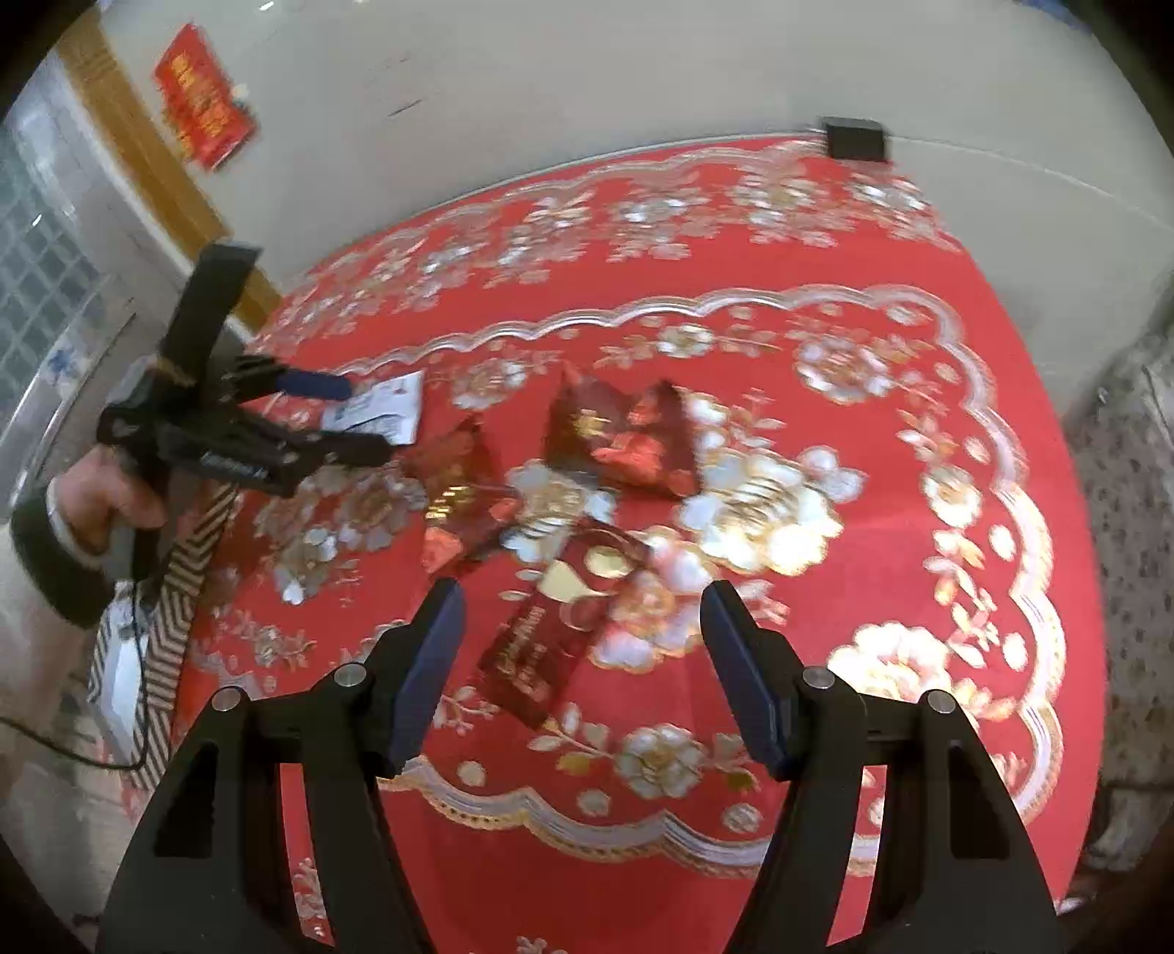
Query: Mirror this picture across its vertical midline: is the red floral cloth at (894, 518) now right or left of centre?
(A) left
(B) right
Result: (A)
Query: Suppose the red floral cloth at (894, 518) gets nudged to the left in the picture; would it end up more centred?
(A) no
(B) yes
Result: (B)
